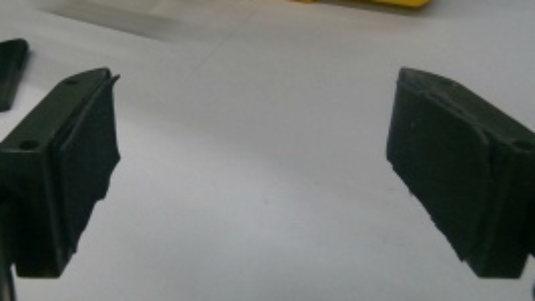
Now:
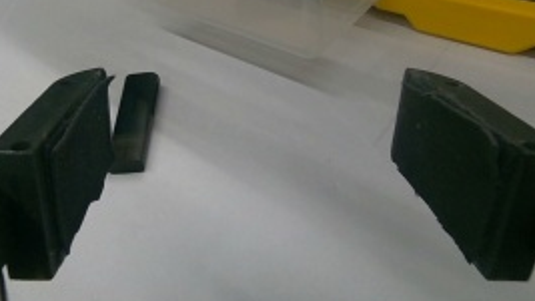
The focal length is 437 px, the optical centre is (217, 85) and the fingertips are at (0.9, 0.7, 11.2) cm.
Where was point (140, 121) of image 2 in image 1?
[7, 73]
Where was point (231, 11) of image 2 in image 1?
out of view
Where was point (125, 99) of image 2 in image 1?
out of view
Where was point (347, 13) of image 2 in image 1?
out of view
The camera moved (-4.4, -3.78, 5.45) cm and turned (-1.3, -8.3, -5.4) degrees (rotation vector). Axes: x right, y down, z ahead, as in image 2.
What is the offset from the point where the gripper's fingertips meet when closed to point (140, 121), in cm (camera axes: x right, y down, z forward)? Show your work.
Same point in image 1: (7, 73)
Lens distortion: small
Without the rotation = (7, 73) rotated by (1.3, 8.3, 5.4) degrees = (82, 48)
Shift in y = 48 − 121 = -73 px
Pixels from centre = 48 − 85 = -37 px
Depth = (focal length × move down − pixels from centre × move ahead) / shift = (437 × (-3.78) − (-37) × 5.45) / (-73) = (-1651.86 − (-201.65)) / (-73) = -1450.21 / (-73) = 19.9 cm
Right of the camera = (x − centre x) × depth / focal length = (140 − 217) × 19.9 / 437 = -3.5 cm
Down from the camera = (y − centre y) × depth / focal length = (121 − 85) × 19.9 / 437 = 1.6 cm
Offset = (right, down, depth) − fingertips = (-3.5, 1.6, 19.9) − (0.9, 0.7, 11.2) = (-4.4, 0.9, 8.7) cm
Between the fingers? no
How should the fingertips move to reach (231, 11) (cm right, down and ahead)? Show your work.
Same point in image 1: out of view, so can't triangulate
Estimated depth ≈ 21.7 cm
Right of the camera = (x − centre x) × depth / focal length = (231 − 217) × 21.7 / 437 = 0.7 cm
Down from the camera = (y − centre y) × depth / focal length = (11 − 85) × 21.7 / 437 = -3.7 cm
Offset = (right, down, depth) − fingertips = (0.7, -3.7, 21.7) − (0.9, 0.7, 11.2) = (-0.2, -4.4, 10.5) cm
Between the fingers? no
